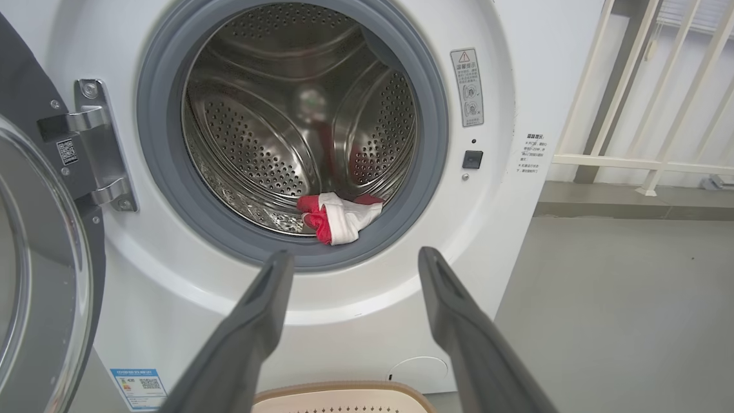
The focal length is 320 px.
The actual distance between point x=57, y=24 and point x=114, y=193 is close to 15.6 centimetres.
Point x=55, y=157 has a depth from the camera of 25.6 centimetres.
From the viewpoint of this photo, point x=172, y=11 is 28.3 centimetres away.
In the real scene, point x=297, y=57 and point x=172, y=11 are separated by 35.9 centimetres, point to point.
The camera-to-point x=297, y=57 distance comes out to 62.2 centimetres.
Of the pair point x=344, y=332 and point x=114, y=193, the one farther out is point x=344, y=332.
